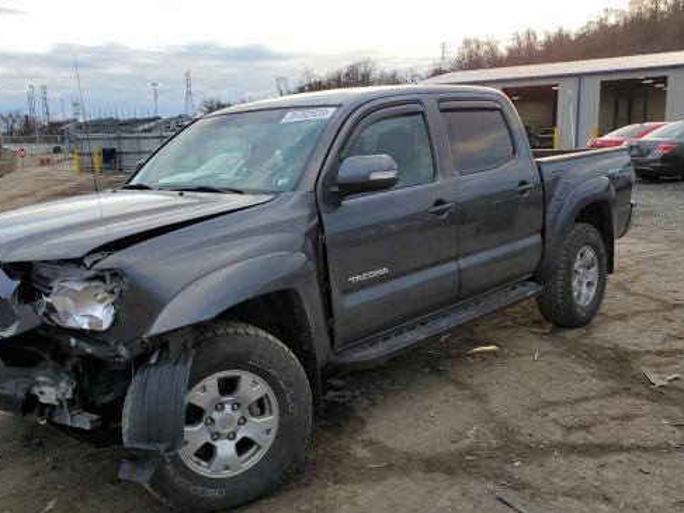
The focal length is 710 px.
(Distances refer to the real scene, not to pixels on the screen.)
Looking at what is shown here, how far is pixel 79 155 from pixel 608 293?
26.8 metres

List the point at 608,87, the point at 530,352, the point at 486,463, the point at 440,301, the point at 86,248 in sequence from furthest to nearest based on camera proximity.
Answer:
the point at 608,87, the point at 530,352, the point at 440,301, the point at 486,463, the point at 86,248

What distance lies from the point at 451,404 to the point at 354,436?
2.46 ft

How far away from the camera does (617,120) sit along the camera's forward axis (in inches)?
1979

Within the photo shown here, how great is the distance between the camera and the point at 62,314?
2.86m

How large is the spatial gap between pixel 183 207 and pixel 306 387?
106cm

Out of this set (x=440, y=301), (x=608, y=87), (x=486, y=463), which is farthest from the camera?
(x=608, y=87)

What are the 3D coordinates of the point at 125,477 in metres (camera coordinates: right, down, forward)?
(-0.88, 0.89, 2.83)

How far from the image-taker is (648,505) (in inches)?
126

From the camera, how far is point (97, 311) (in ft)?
9.28

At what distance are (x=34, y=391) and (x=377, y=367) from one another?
8.56ft

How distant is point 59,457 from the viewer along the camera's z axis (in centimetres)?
376

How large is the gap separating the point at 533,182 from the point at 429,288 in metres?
1.46

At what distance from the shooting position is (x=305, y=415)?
335 centimetres

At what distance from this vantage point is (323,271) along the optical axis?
3.64 m

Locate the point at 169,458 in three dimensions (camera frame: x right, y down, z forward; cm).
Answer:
(-72, 84, 291)

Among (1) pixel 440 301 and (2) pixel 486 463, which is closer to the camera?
(2) pixel 486 463

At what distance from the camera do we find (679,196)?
14.6 metres

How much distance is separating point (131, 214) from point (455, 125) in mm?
2343

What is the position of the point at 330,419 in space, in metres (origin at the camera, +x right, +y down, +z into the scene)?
(-0.07, 0.97, 4.20)

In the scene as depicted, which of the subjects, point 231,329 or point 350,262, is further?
point 350,262

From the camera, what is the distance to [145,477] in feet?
9.29

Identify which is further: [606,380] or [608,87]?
[608,87]
